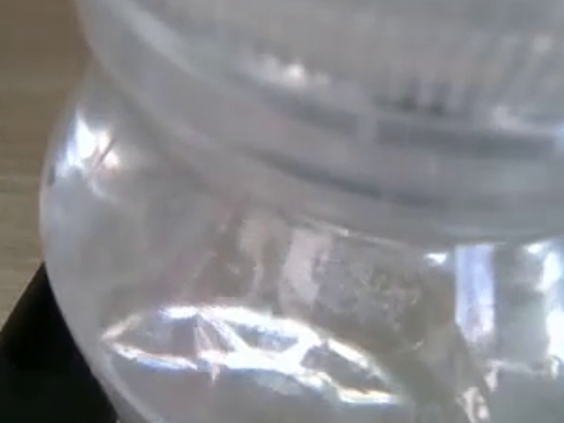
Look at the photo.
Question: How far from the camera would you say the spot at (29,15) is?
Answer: About 0.315 m from the camera.

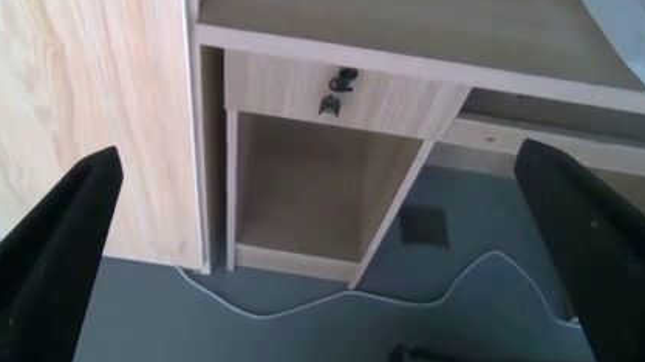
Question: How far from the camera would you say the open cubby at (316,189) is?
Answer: About 1.157 m from the camera.

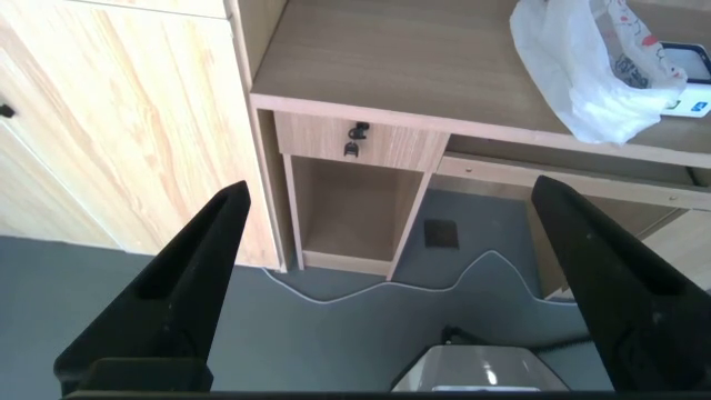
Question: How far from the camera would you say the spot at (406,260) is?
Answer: About 1.212 m from the camera.

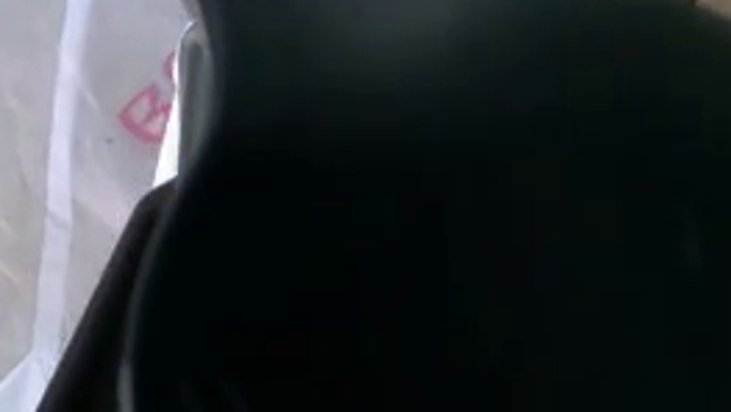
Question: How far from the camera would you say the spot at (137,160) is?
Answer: About 0.264 m from the camera.

